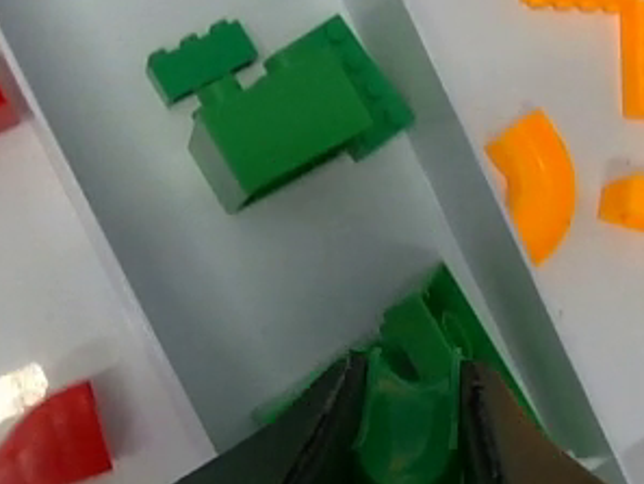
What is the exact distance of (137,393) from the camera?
198 mm

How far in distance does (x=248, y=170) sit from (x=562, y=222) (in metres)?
0.088

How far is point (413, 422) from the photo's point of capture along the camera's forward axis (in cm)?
13.2

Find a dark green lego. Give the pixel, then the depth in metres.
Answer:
[406, 424], 0.132 metres

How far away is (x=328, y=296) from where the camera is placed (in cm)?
21.0

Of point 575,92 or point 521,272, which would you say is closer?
point 521,272

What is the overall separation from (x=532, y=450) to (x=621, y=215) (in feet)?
0.464

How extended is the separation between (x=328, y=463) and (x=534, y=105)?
0.146m

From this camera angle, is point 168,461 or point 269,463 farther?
point 168,461

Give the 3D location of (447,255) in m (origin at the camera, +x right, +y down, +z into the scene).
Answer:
(0.033, 0.003, 0.218)

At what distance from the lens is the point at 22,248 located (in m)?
0.196

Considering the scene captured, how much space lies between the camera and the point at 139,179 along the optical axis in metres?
0.204

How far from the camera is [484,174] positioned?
0.190m

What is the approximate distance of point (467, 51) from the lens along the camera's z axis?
225 mm

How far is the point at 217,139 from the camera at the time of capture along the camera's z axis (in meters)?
0.178

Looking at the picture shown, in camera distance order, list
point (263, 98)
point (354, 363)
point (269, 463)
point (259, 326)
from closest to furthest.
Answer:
point (269, 463), point (354, 363), point (263, 98), point (259, 326)

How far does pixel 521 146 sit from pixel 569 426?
0.073 m

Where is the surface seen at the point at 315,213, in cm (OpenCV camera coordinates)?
(-0.1, -0.7, 21.2)
